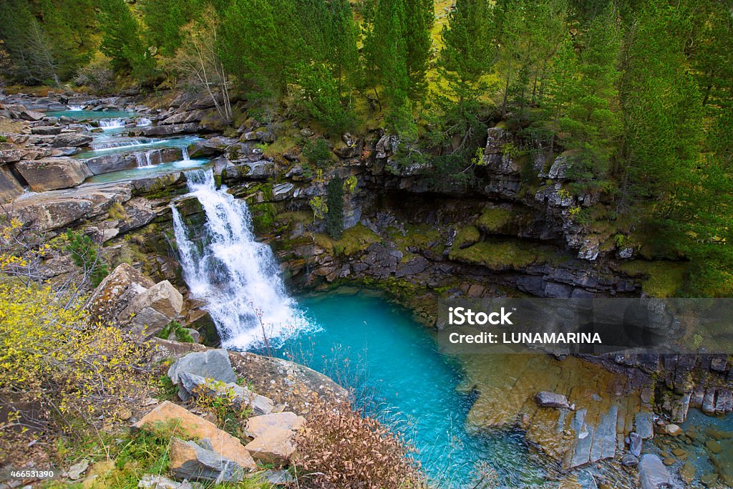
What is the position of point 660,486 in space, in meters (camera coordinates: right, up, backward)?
(11.51, -9.48, -14.07)

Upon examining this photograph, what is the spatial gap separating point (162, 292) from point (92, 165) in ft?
55.2

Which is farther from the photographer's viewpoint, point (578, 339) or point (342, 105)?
point (342, 105)

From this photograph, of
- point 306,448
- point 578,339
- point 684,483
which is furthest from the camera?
point 578,339

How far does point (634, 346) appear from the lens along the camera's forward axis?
1978 cm

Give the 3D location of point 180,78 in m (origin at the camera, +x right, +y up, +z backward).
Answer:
(-22.00, 19.59, -42.38)

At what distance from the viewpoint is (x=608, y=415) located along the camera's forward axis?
55.8ft

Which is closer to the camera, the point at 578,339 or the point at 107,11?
the point at 578,339

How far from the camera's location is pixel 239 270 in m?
23.4

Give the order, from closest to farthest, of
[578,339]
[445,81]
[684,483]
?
1. [684,483]
2. [578,339]
3. [445,81]

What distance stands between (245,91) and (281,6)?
8.44 meters

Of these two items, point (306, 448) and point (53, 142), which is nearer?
point (306, 448)

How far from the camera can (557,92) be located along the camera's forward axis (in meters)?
19.8

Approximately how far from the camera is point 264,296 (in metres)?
24.2

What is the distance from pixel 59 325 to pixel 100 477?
3169mm

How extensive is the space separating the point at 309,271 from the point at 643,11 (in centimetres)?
2627

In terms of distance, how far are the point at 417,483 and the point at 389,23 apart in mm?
26377

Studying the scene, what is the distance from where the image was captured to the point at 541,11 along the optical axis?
882 inches

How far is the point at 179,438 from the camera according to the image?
21.6 feet

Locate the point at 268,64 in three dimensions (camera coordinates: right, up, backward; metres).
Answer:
(-7.32, 13.36, -26.72)

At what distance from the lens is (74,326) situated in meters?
7.86

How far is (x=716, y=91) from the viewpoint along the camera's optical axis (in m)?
17.8

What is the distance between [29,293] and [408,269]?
2289 centimetres
